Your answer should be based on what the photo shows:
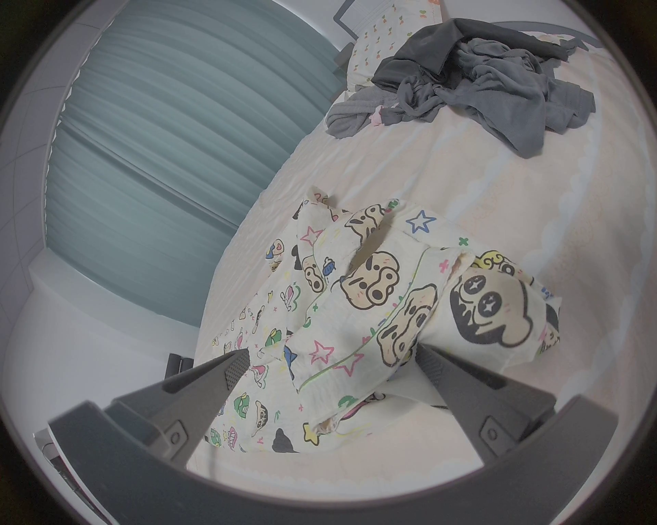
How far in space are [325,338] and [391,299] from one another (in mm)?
66

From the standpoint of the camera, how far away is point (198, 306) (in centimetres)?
181.8

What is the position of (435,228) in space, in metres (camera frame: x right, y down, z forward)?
(0.088, -0.028, 0.130)

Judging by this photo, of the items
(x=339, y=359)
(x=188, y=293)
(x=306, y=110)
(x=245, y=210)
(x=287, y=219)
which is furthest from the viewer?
(x=188, y=293)

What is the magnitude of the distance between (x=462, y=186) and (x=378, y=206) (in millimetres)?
84

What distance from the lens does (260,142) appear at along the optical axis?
1.128 meters

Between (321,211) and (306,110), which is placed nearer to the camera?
(321,211)

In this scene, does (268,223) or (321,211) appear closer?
(321,211)

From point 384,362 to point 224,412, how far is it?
0.350 m

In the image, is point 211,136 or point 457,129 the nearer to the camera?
point 457,129

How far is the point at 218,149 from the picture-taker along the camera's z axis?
41.47 inches

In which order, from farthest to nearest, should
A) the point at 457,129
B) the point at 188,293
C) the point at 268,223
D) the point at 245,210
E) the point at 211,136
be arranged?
the point at 188,293
the point at 245,210
the point at 211,136
the point at 268,223
the point at 457,129

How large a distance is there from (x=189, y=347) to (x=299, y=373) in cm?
255.8

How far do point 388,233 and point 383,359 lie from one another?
0.111m

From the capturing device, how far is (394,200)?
156 mm

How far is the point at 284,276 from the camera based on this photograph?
0.912ft

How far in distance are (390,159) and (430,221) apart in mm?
151

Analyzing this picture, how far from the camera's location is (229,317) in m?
0.478

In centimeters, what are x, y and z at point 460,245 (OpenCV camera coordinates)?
(9.7, -1.2, 11.0)

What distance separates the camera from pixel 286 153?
123.5cm

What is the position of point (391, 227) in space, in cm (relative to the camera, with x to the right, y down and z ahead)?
(6.3, -3.5, 16.8)

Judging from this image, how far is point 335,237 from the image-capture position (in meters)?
0.171

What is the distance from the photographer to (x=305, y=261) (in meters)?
0.196
